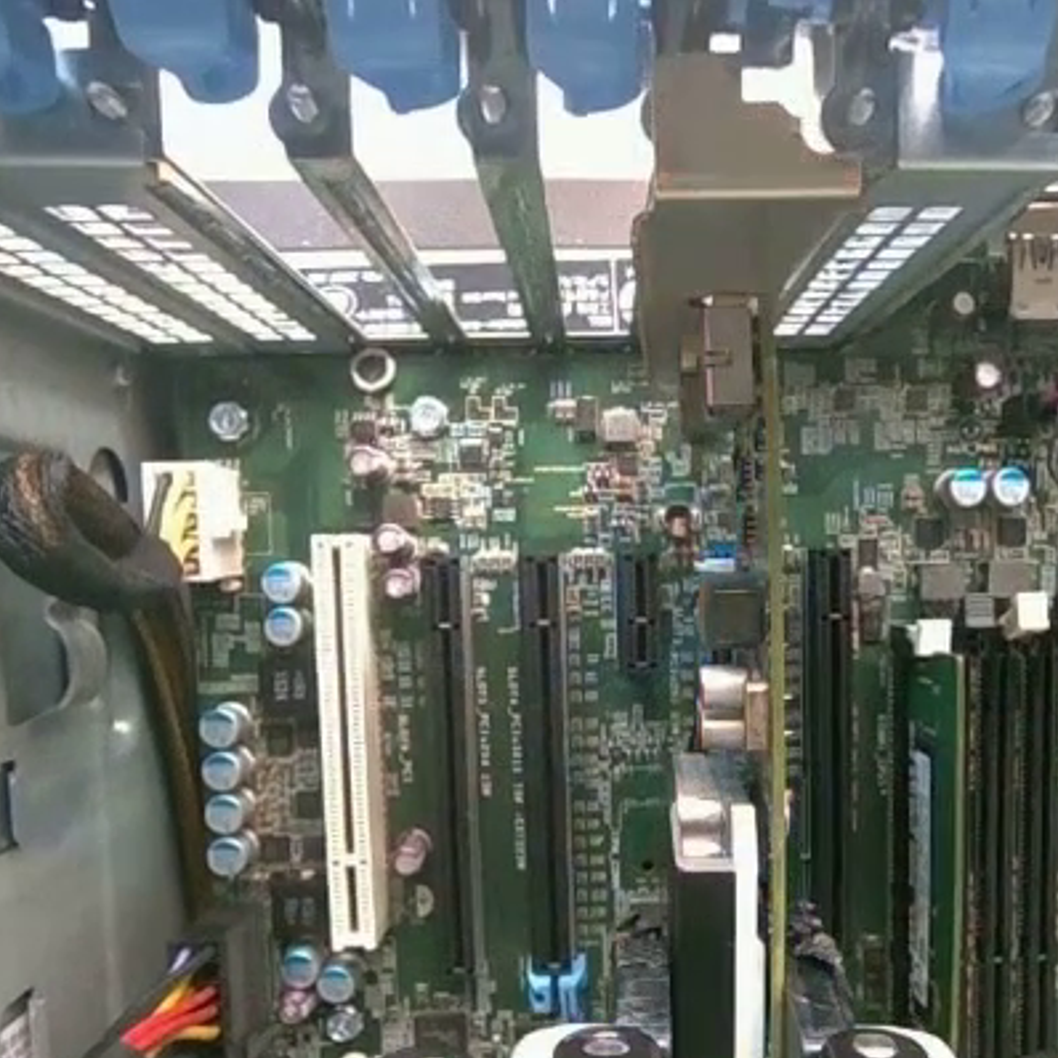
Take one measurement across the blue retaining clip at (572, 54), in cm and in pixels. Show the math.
Real span ≈ 1.2 cm
Opposite edges: (532, 54), (647, 54)
Span in pixels = 647 - 532 = 115 px
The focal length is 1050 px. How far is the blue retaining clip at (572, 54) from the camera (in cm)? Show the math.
Distance = focal length · real span / span in pixels = 1050 · 1.2 / 115 = 11.0 cm
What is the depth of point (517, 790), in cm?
22.9
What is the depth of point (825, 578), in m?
0.219
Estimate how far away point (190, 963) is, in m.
0.201
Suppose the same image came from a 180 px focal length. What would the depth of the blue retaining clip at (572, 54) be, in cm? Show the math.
Distance = focal length · real span / span in pixels = 180 · 1.2 / 115 = 1.9 cm
